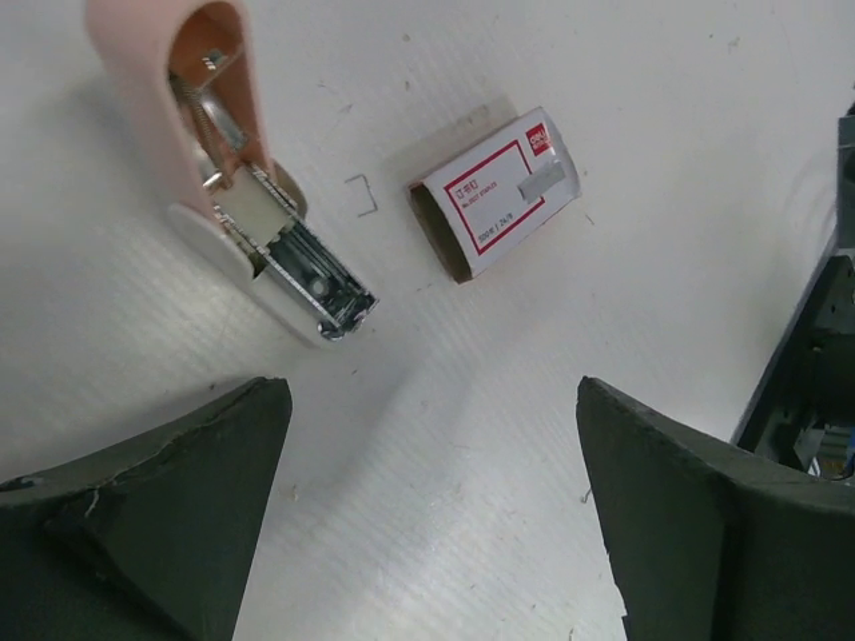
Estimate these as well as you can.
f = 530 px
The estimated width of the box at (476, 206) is 4 centimeters.
